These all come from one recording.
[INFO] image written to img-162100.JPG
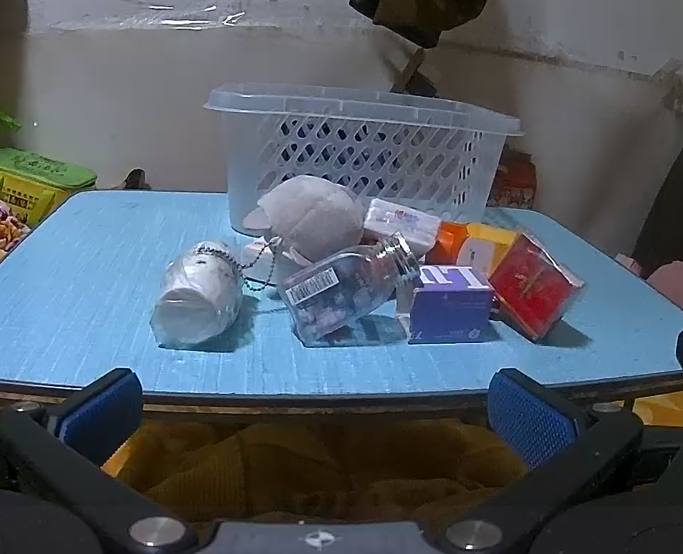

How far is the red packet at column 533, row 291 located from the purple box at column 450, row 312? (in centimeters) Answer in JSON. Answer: {"value_cm": 6}
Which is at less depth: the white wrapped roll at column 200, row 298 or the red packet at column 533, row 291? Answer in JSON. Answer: {"value": "white wrapped roll"}
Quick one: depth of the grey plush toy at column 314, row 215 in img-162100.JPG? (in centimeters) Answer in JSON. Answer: {"value_cm": 32}
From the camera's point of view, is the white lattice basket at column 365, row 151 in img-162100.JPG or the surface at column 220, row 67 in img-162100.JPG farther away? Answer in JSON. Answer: {"value": "surface at column 220, row 67 in img-162100.JPG"}
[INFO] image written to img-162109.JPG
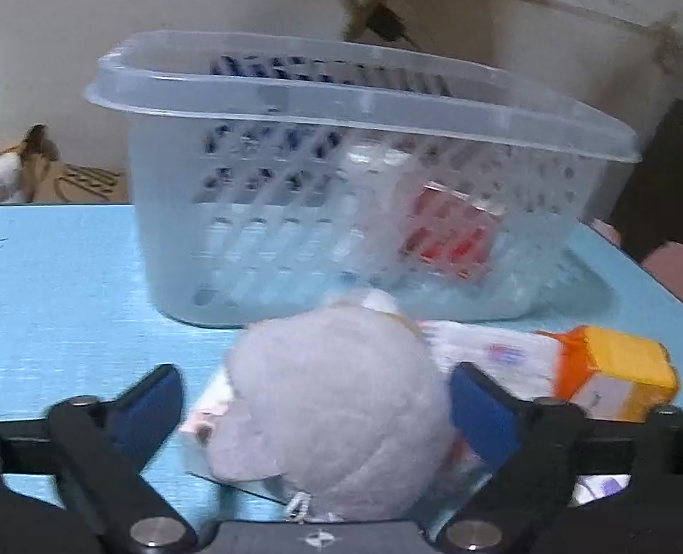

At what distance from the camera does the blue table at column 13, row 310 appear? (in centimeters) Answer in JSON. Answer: {"value_cm": 24}
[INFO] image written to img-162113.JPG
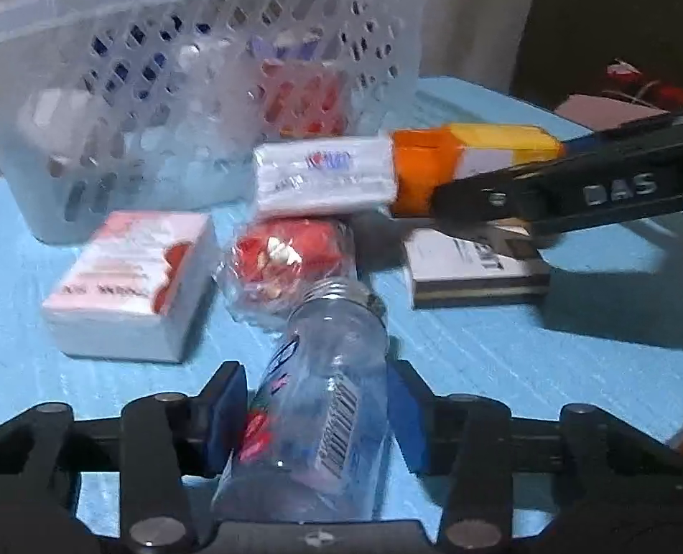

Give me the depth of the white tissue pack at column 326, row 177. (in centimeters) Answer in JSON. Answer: {"value_cm": 18}
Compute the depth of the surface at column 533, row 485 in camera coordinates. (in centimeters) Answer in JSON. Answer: {"value_cm": 14}
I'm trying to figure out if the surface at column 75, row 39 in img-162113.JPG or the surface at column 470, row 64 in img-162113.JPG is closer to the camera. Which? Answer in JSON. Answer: {"value": "surface at column 75, row 39 in img-162113.JPG"}
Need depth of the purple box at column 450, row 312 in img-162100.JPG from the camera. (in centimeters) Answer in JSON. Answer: {"value_cm": 31}
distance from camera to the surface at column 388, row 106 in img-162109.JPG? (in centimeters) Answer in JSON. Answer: {"value_cm": 20}
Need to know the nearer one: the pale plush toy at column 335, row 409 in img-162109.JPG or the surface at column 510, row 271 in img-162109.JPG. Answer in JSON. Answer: {"value": "pale plush toy at column 335, row 409 in img-162109.JPG"}
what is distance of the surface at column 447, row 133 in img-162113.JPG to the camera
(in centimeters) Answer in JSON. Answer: {"value_cm": 22}
